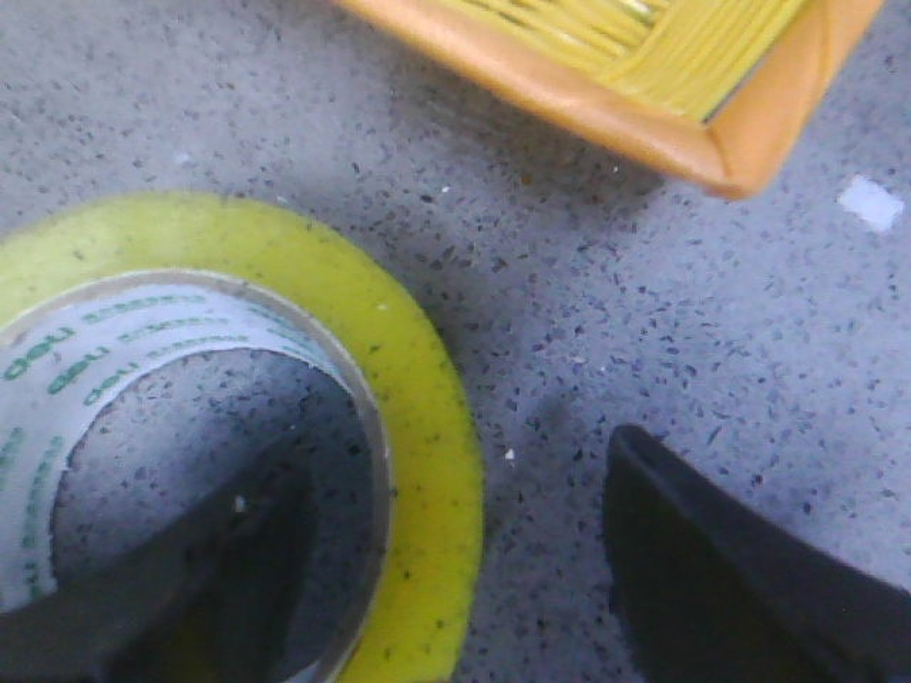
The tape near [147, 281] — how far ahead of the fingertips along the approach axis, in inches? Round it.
About 1 inch

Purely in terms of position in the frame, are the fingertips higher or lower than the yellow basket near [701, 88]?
Lower

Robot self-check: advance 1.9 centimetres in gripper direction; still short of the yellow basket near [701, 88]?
Yes

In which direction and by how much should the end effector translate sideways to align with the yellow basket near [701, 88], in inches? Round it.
Right 2 inches

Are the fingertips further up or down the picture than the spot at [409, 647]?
Up

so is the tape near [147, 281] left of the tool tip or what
Yes

